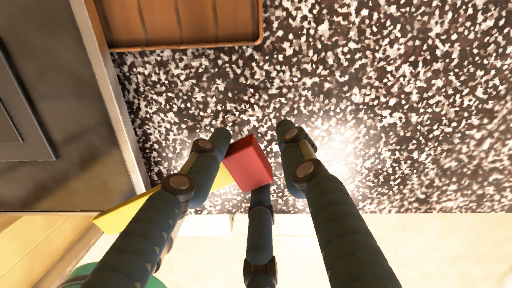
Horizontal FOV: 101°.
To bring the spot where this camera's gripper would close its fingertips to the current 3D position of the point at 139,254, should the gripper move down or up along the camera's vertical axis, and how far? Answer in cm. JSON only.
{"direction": "down", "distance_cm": 2.5}

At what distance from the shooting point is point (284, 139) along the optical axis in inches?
5.12

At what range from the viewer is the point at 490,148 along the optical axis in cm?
28.2

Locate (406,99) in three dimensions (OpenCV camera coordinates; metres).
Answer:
(0.182, -0.054, 0.259)

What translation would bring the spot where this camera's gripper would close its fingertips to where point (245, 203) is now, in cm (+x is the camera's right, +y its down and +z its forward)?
(-1.6, 8.5, 17.1)

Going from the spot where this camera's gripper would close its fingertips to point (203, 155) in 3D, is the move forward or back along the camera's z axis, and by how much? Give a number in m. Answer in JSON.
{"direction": "back", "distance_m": 0.040}

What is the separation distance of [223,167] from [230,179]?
0.013m

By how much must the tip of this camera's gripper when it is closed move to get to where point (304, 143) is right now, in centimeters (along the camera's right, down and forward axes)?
(2.7, -0.9, -4.8)

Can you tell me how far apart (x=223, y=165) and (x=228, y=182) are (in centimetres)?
1.7

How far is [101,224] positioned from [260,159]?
0.167 metres

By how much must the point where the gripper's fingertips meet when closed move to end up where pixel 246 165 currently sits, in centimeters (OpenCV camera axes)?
(-0.7, 0.7, -1.0)

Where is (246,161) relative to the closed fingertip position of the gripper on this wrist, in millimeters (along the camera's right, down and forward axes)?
(-7, 4, -11)

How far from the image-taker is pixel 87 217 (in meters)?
1.427

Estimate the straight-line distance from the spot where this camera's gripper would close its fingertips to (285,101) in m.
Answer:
0.122

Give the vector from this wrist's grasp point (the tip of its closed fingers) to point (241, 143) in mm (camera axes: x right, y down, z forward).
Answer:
(-11, -10, -6)

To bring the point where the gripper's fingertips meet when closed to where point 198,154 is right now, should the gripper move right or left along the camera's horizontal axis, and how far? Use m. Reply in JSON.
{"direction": "left", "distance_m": 0.034}

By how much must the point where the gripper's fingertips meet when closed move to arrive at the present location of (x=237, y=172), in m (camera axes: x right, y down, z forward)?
(-0.014, 0.012, -0.007)

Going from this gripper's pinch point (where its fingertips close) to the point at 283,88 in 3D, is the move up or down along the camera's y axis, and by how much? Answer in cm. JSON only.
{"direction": "up", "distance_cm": 7.6}

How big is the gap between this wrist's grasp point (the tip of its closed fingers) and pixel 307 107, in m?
0.132

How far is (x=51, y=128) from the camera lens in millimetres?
258
